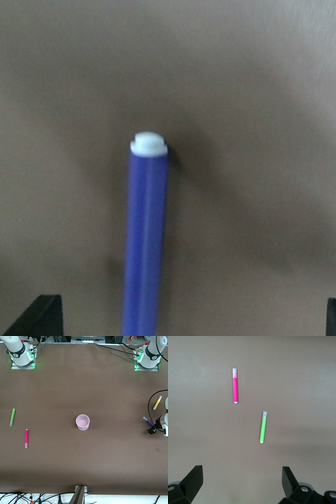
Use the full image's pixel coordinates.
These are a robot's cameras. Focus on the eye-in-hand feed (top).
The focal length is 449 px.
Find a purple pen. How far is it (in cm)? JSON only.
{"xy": [145, 261], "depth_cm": 18.8}
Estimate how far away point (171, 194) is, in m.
0.190
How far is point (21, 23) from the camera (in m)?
0.176
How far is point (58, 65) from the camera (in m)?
0.179
